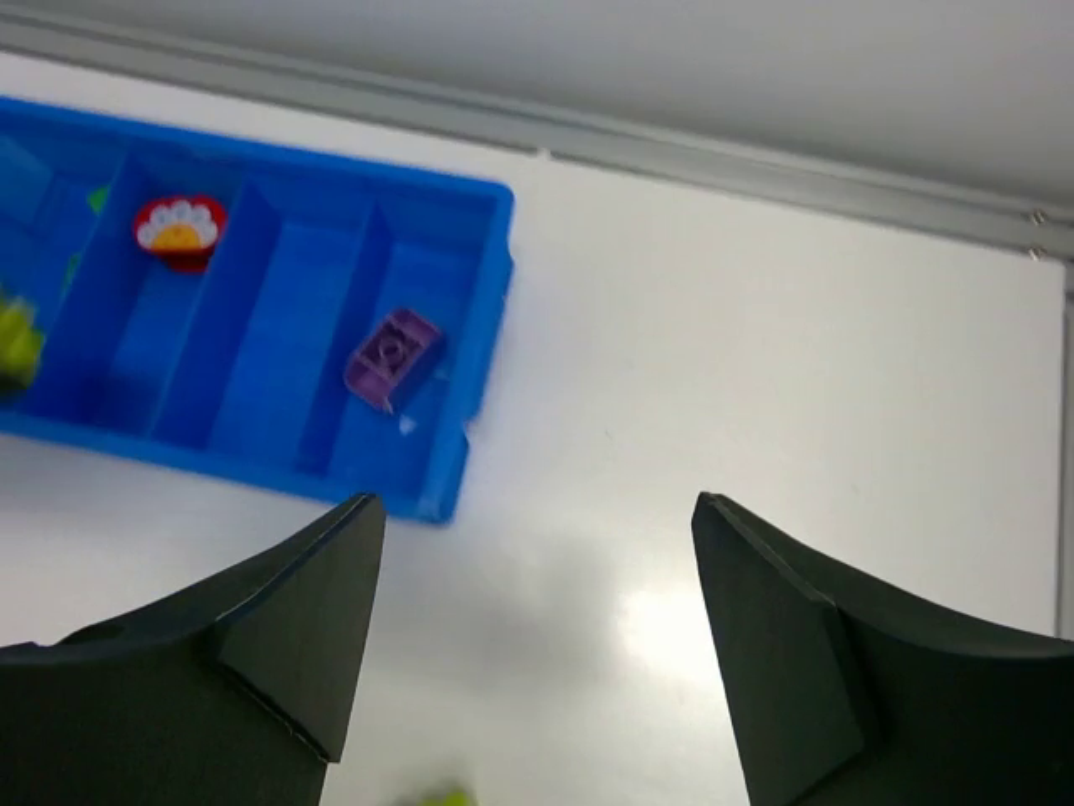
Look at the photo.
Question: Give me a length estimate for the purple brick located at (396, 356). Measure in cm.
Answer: 6.1 cm

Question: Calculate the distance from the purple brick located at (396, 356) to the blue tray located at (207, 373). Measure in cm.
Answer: 12.0 cm

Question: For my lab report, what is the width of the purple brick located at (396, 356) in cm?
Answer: 4.0 cm

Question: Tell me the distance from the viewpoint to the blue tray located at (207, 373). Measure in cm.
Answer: 40.4 cm

